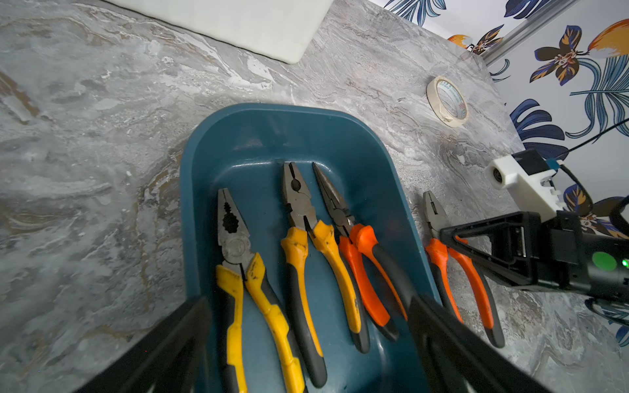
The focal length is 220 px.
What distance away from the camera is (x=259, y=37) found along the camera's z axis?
22.7 centimetres

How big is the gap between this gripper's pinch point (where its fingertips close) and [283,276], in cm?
9.3

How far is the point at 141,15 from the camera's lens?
0.205m

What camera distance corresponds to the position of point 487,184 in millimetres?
387

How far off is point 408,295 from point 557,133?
25.89 inches

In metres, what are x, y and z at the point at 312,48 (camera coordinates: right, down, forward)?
(0.003, -0.173, 0.299)

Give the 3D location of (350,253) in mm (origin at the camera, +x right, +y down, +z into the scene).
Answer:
(37, 58, 198)

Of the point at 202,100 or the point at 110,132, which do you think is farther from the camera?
the point at 202,100

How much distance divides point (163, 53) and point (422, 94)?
38.8 cm

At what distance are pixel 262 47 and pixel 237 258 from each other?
0.673 ft

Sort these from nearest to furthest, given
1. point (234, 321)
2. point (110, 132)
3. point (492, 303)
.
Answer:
point (234, 321), point (110, 132), point (492, 303)

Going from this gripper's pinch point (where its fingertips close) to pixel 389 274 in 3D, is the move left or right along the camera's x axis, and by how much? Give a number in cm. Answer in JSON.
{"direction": "right", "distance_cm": 6.2}

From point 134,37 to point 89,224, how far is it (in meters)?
0.157

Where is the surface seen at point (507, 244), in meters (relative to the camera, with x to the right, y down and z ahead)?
(0.208, 0.060, 0.232)

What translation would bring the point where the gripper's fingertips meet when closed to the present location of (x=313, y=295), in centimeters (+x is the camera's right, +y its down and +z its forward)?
(0.3, 3.9, 9.4)

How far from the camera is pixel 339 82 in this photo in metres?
0.301

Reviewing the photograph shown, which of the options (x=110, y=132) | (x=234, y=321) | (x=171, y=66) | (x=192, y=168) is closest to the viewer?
(x=192, y=168)

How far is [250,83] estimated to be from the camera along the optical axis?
234 mm

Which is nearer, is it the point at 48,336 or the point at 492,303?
the point at 48,336

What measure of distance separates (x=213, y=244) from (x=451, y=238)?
0.842 ft

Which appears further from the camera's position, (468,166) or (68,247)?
(468,166)

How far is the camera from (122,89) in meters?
0.177

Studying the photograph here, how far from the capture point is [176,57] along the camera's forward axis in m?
0.207

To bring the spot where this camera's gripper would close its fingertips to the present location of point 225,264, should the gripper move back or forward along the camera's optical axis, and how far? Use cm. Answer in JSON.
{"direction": "forward", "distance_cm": 5.9}

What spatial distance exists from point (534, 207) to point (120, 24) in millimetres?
441

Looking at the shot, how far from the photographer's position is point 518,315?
30.6 cm

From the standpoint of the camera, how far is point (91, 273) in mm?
135
